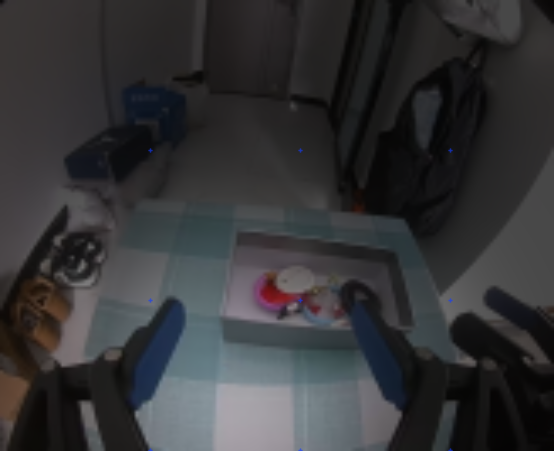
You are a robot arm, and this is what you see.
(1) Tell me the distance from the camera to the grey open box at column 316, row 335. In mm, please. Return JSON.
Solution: {"answer_mm": 199}
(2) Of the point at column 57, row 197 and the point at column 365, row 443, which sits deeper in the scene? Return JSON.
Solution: {"answer": "point at column 57, row 197"}
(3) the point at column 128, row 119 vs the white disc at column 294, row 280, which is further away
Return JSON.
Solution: {"answer": "point at column 128, row 119"}
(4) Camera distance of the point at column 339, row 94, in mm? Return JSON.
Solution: {"answer_mm": 1853}
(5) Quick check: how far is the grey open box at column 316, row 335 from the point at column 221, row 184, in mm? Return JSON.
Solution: {"answer_mm": 996}
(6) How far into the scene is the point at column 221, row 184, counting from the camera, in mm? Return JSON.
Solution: {"answer_mm": 1111}
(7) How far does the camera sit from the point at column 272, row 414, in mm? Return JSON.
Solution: {"answer_mm": 181}
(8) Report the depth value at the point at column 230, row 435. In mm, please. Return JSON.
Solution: {"answer_mm": 160}
